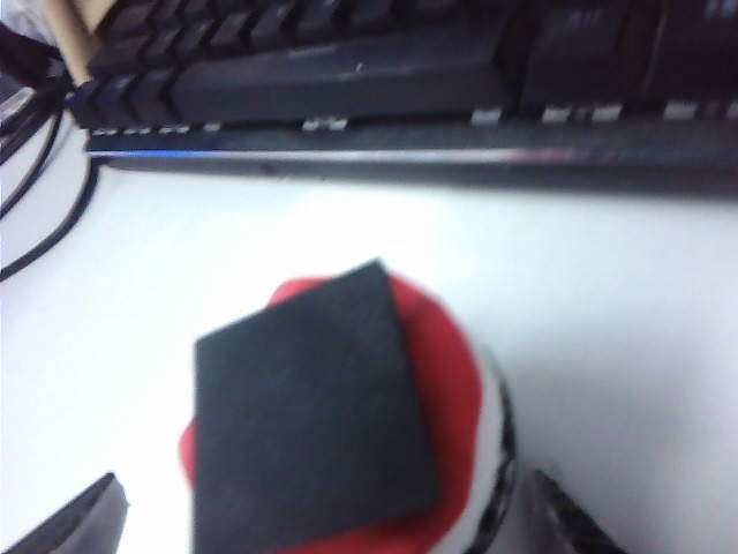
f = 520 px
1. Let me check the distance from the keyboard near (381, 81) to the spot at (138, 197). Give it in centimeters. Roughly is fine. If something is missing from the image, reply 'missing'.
About 13 centimetres
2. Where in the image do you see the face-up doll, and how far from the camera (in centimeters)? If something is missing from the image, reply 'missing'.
missing
